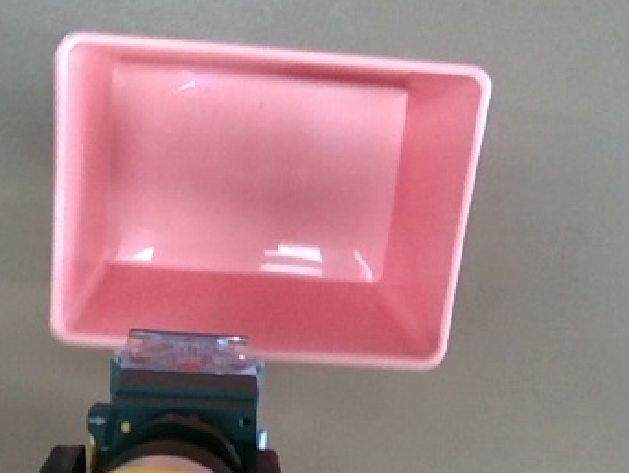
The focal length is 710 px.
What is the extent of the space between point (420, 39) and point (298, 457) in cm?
20.3

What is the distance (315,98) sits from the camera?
12.01 inches

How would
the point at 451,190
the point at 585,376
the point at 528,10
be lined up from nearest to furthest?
the point at 451,190
the point at 528,10
the point at 585,376

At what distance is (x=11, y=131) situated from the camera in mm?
292

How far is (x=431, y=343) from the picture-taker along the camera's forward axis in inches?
10.75

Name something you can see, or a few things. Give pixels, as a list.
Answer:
- salmon pink box [258, 334]

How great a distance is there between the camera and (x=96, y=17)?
28.5 cm

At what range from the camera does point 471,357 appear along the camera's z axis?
350 millimetres

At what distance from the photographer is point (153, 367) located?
16.0 centimetres

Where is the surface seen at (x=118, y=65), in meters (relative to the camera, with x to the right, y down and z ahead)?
(-0.082, -0.071, 0.288)

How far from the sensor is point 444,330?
0.27 m

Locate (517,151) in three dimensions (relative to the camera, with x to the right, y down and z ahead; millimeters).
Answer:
(88, -37, 326)

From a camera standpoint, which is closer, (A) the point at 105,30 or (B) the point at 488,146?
(A) the point at 105,30

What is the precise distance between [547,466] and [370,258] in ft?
0.47

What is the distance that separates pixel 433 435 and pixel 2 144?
0.24 m

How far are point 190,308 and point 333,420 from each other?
10.5cm

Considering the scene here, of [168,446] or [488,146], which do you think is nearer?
[168,446]

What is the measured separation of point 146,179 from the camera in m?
0.30
